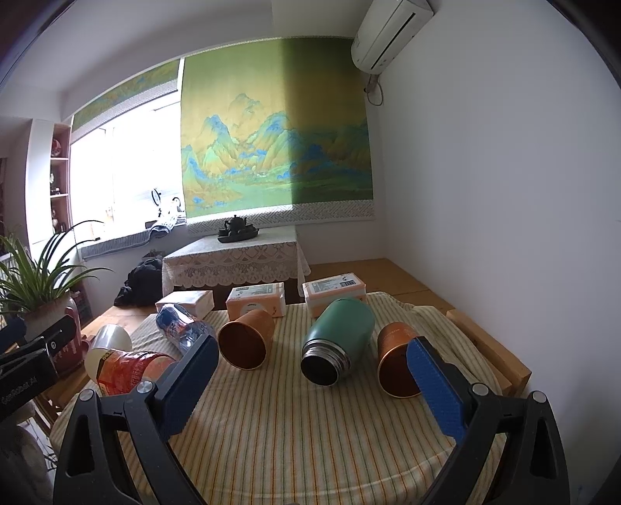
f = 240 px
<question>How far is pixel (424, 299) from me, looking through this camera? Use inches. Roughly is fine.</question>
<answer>45</answer>
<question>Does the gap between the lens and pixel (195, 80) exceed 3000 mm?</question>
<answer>no</answer>
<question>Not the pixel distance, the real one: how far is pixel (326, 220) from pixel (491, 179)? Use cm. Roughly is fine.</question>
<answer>125</answer>
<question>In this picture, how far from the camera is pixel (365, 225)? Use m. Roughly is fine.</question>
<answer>1.81</answer>
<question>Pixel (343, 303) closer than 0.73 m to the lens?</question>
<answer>yes</answer>
